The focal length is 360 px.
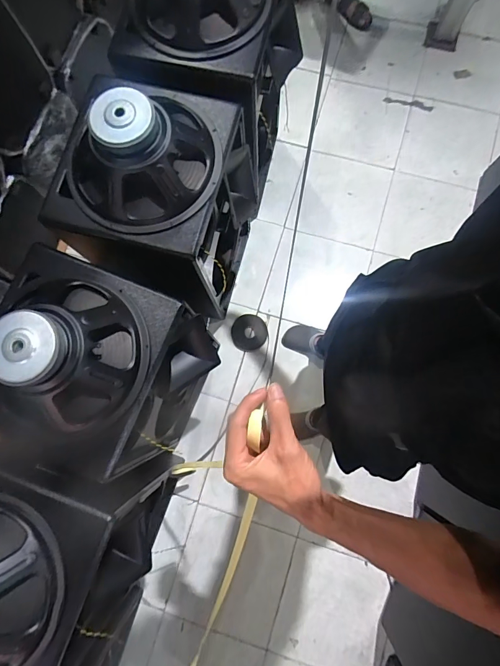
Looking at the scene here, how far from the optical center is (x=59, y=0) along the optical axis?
1.202 meters

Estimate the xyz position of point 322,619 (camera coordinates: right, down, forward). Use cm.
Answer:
(25.6, 101.8, 126.9)

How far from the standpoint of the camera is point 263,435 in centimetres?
34.2

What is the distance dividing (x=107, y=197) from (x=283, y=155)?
41.17 inches

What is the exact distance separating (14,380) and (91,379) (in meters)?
0.128

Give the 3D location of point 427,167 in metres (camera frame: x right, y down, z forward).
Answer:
(0.782, -0.730, 1.579)

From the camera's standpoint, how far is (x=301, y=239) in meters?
1.509

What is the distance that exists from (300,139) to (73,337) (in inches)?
55.58

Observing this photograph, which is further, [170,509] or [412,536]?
[170,509]

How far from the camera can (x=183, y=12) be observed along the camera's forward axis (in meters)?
0.854

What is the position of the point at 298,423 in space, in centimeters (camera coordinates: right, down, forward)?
(19.1, 35.4, 140.3)

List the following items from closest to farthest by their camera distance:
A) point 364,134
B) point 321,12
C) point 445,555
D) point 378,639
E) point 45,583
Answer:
point 445,555
point 45,583
point 378,639
point 364,134
point 321,12

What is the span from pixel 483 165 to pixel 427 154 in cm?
24.0

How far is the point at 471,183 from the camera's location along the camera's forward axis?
154.6 cm

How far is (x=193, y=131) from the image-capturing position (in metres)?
0.807

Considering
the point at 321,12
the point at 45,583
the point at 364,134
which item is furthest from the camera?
the point at 321,12

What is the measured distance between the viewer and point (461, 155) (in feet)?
5.176

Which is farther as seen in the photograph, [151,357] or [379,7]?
[379,7]

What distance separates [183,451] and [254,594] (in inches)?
21.81

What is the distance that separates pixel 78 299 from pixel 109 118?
38.1 centimetres

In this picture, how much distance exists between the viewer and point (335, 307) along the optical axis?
60.75 inches

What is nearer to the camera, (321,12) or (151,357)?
(151,357)

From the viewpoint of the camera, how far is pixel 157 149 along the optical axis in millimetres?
750
